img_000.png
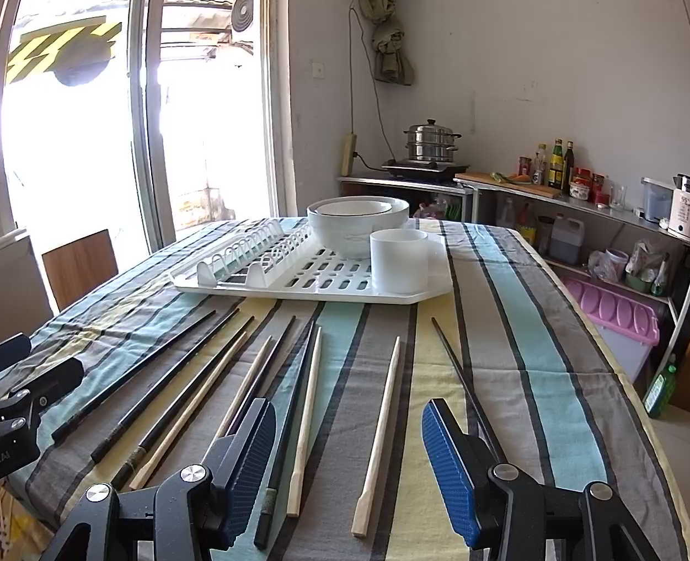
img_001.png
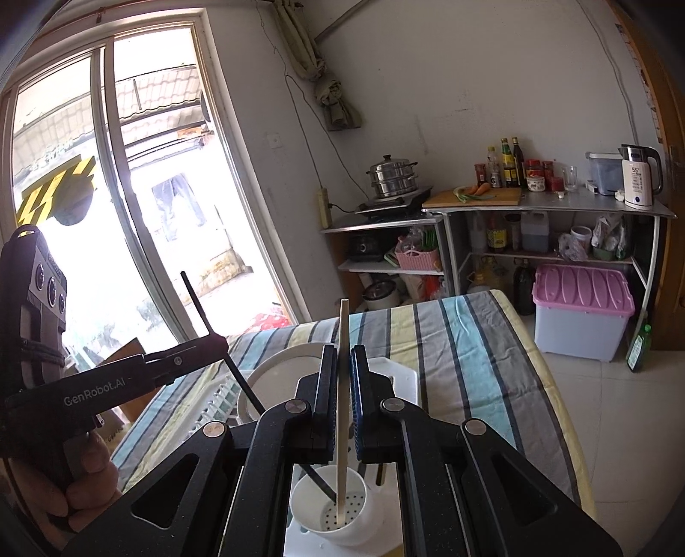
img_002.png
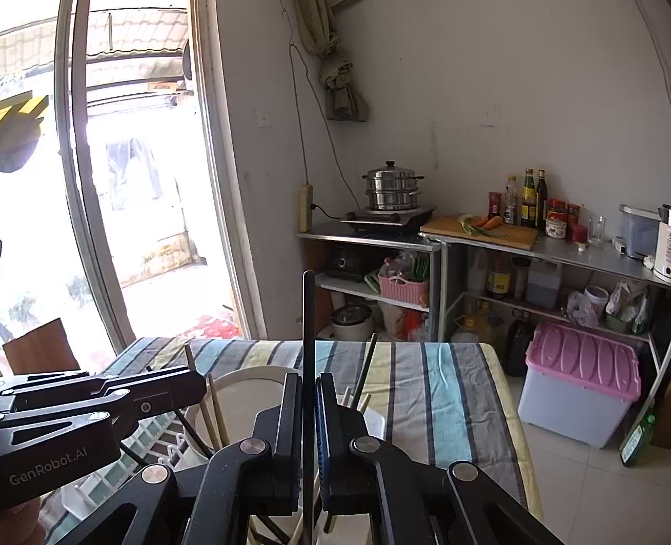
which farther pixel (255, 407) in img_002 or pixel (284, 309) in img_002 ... pixel (284, 309) in img_002
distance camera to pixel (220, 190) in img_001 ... 2.77 meters
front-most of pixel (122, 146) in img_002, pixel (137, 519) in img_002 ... pixel (137, 519) in img_002
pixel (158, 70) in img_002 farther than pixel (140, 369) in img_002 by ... 1.75 meters
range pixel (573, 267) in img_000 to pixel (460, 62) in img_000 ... 1.26 meters
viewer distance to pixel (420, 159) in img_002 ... 1.54 meters
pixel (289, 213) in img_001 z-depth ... 1.38 meters
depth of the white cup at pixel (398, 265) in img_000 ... 0.37 meters
